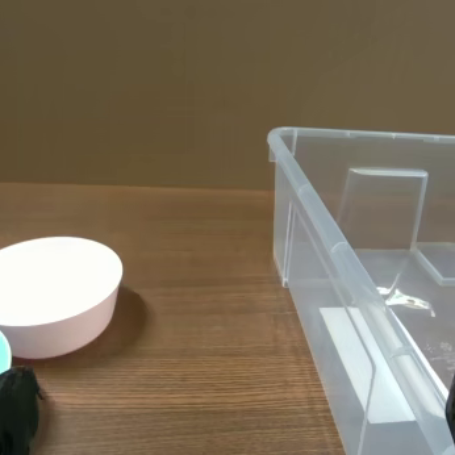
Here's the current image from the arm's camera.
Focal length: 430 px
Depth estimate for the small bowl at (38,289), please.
385 mm
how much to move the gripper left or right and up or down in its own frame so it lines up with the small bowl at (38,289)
left 187 mm / down 139 mm
